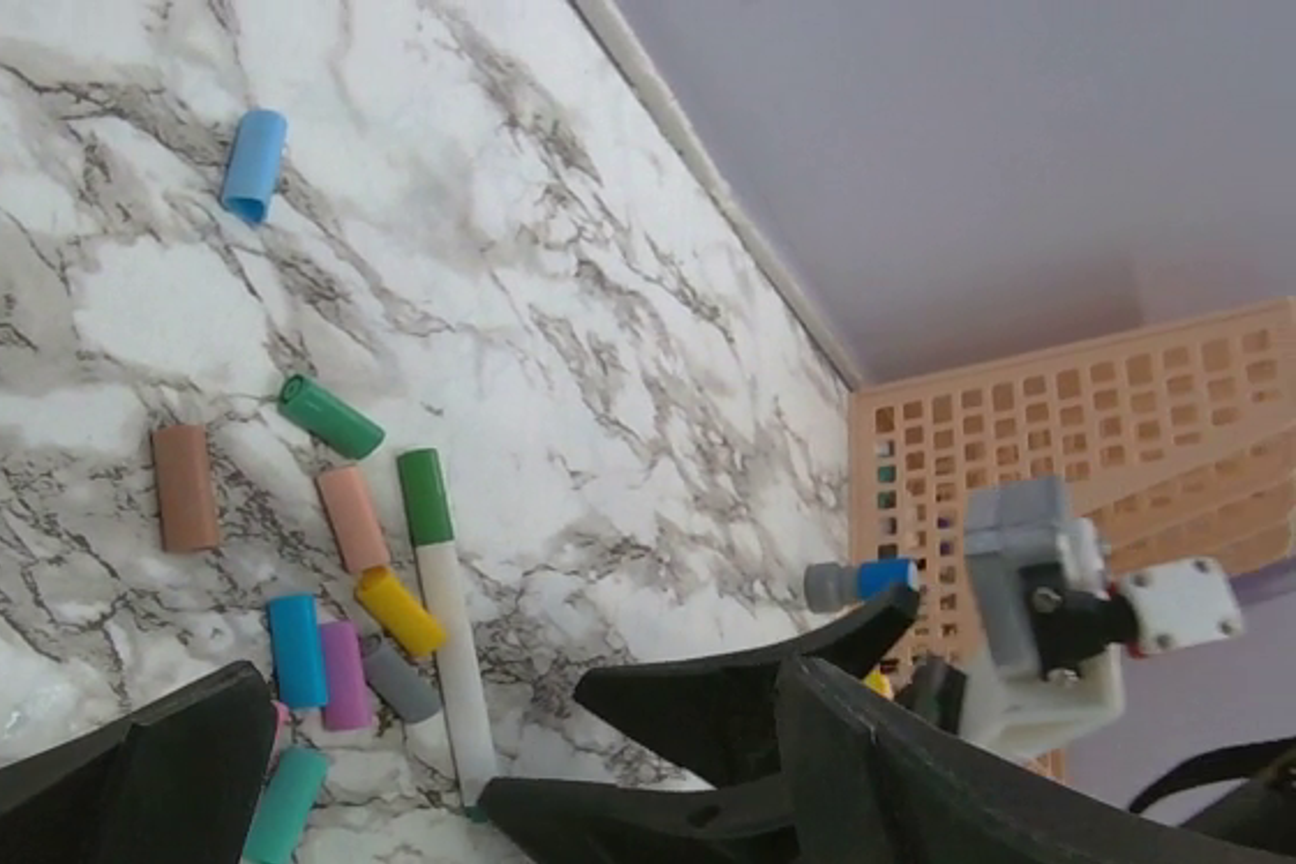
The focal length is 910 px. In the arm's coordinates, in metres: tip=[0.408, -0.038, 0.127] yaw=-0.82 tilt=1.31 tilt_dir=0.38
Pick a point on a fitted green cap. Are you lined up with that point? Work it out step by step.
Fitted green cap: at (421, 474)
Spot straight below the gripper: (147, 714)
Offset right in the picture: about 0.077 m
Offset up in the picture: about 0.080 m
Picture right, in the arm's axes = (cos(yaw), sin(yaw)) = (cos(-0.82), sin(-0.82)) = (0.682, -0.731)
Picture up, in the arm's axes = (-sin(yaw), cos(yaw)) = (0.731, 0.682)
Move = offset right * picture right + offset up * picture up = 0.077 * (0.682, -0.731) + 0.080 * (0.731, 0.682) = (0.111, -0.002) m
New position = tip + move = (0.408, -0.038) + (0.111, -0.002) = (0.519, -0.040) m
Distance to move = sqrt(0.111^2 + (-0.002)^2) = 0.111 m
Lined up (within 0.02 m)? 0.111 >= 0.02, so no
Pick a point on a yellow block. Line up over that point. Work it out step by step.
Yellow block: at (384, 594)
Spot straight below the gripper: (147, 714)
Offset right in the picture: about 0.064 m
Offset up in the picture: about 0.038 m
Picture right, in the arm's axes = (cos(yaw), sin(yaw)) = (cos(-0.82), sin(-0.82)) = (0.682, -0.731)
Picture up, in the arm's axes = (-sin(yaw), cos(yaw)) = (0.731, 0.682)
Move = offset right * picture right + offset up * picture up = 0.064 * (0.682, -0.731) + 0.038 * (0.731, 0.682) = (0.071, -0.021) m
New position = tip + move = (0.408, -0.038) + (0.071, -0.021) = (0.479, -0.059) m
Distance to move = sqrt(0.071^2 + (-0.021)^2) = 0.074 m
Already lined up (within 0.02 m)? 0.074 >= 0.02, so no
